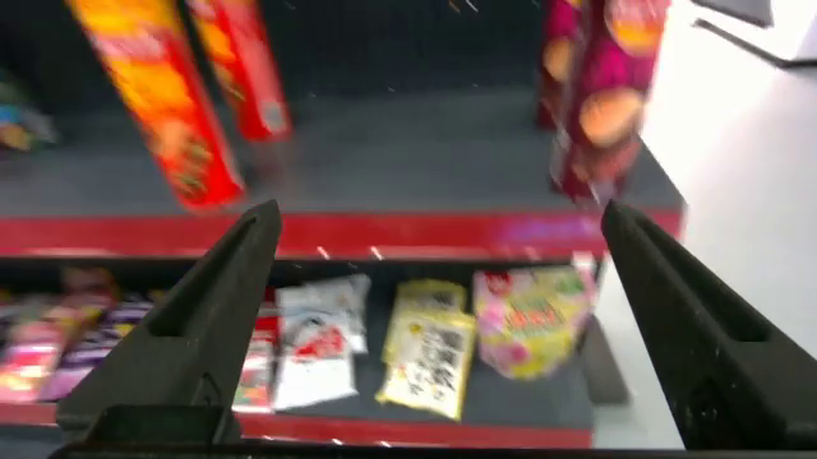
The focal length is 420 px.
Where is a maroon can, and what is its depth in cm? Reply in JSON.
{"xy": [596, 145], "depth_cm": 33.4}
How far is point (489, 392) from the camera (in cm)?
69.1
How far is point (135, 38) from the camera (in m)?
0.31
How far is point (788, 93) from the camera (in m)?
2.30
